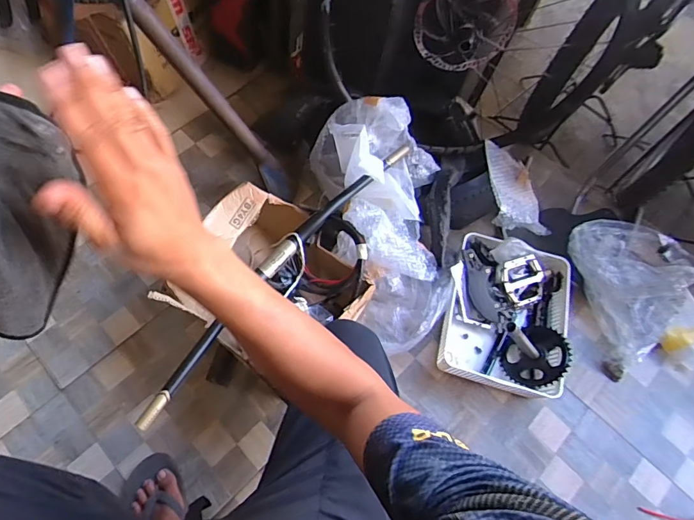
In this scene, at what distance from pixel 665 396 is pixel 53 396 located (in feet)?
4.194

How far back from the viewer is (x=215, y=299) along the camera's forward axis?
1.238 ft

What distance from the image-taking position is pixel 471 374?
0.905m

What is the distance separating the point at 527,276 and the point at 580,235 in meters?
0.162

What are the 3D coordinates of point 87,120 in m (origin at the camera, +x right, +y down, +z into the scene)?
(-0.178, -0.096, 0.286)

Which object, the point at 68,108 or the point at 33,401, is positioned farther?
the point at 33,401

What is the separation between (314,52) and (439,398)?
82.2cm

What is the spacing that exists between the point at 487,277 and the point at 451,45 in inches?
19.28

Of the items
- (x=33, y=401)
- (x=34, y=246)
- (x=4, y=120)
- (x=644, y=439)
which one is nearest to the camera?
(x=4, y=120)

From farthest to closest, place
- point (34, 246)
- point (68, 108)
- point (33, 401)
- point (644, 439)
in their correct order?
1. point (644, 439)
2. point (33, 401)
3. point (34, 246)
4. point (68, 108)

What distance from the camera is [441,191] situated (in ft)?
3.236

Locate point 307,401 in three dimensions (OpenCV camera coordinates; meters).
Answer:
(-0.040, 0.141, 0.434)

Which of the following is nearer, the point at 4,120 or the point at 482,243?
the point at 4,120

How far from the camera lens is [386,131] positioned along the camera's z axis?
94.2 cm

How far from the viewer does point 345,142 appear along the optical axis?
3.031 ft

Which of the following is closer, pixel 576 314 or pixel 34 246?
pixel 34 246

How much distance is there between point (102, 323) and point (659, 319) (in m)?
1.224

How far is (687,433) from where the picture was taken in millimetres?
951

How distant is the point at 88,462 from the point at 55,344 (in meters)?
0.259

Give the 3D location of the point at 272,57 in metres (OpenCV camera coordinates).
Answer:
(-0.208, -0.560, 1.199)

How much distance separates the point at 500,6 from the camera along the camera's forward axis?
87.6 cm

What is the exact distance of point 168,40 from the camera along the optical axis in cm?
75.8

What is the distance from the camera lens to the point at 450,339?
0.985 meters
